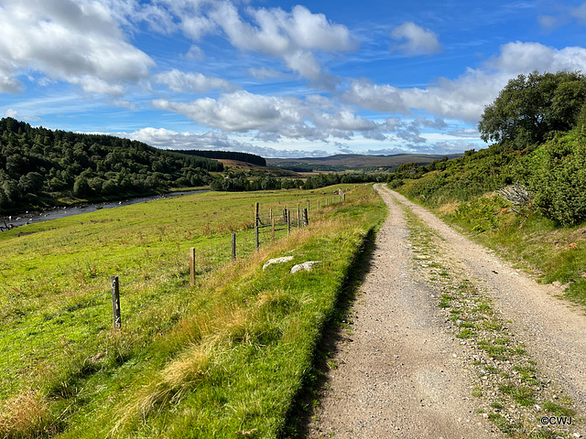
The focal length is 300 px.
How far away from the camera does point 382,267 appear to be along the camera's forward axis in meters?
12.4

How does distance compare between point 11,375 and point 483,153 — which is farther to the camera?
point 483,153

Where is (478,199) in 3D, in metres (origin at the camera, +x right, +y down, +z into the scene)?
(14.65, -1.56, 23.55)

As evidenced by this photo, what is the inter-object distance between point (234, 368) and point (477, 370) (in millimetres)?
4601

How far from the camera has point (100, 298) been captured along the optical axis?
1355 centimetres

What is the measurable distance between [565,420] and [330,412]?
343 centimetres

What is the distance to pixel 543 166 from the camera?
49.1 ft

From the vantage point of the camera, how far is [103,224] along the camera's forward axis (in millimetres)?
53094

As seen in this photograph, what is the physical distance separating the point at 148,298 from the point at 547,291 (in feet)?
47.3

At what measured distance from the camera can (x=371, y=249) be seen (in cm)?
1542

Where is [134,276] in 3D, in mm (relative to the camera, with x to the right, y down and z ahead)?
(-9072, 3268, 17016)

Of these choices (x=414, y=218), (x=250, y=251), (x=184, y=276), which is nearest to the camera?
(x=184, y=276)

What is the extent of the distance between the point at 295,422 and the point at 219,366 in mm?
1812

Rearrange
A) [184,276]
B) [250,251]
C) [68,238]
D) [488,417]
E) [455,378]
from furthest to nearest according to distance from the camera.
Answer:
[68,238] → [250,251] → [184,276] → [455,378] → [488,417]

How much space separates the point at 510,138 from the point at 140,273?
216 ft

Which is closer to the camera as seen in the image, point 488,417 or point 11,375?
point 488,417

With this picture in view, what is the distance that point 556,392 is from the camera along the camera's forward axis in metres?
4.93

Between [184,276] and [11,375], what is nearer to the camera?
[11,375]

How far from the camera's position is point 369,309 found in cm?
852

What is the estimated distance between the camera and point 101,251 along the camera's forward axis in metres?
26.7

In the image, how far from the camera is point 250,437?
4.08 meters

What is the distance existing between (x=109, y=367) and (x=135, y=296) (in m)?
6.03

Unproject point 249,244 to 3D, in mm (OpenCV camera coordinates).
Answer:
(-3314, 1919, 22703)
